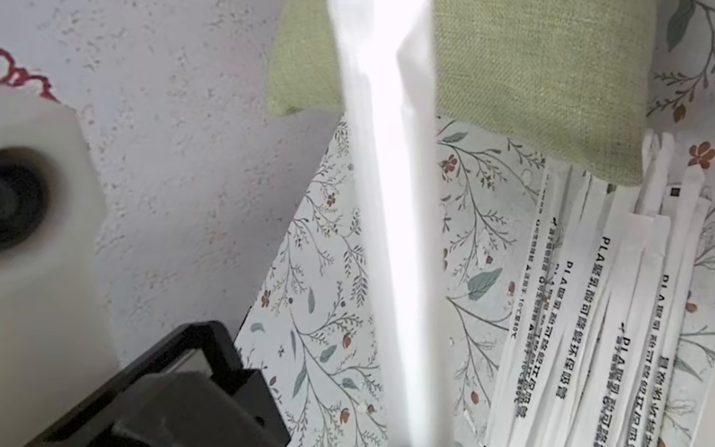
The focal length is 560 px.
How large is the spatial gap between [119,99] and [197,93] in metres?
0.069

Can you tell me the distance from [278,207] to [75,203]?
0.589 metres

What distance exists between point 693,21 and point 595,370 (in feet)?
0.696

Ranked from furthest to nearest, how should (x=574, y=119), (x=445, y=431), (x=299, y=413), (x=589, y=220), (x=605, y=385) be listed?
1. (x=299, y=413)
2. (x=589, y=220)
3. (x=605, y=385)
4. (x=574, y=119)
5. (x=445, y=431)

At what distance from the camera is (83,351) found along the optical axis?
0.488 feet

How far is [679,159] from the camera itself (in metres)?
0.298

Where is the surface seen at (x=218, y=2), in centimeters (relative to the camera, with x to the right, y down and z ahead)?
(-13.4, -21.2, 60.6)

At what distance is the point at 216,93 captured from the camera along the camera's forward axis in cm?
63.6

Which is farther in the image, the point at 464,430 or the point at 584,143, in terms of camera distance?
the point at 464,430

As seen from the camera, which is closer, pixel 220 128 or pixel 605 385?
pixel 605 385

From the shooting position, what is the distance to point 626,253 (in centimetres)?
29.8

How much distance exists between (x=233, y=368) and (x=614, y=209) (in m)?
0.247

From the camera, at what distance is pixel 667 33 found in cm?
32.5

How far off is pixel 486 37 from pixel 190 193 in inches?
17.53

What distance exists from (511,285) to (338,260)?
0.209 meters

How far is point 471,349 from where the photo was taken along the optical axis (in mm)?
389

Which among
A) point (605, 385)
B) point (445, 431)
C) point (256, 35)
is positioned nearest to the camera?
point (445, 431)

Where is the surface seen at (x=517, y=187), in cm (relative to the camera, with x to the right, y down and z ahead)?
(11.8, -2.5, 39.5)

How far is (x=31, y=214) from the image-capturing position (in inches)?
4.70

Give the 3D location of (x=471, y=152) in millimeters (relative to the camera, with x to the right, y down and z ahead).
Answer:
(94, -54, 444)

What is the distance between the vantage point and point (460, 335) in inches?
15.80

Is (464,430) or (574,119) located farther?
(464,430)

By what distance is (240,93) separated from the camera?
64.7 centimetres
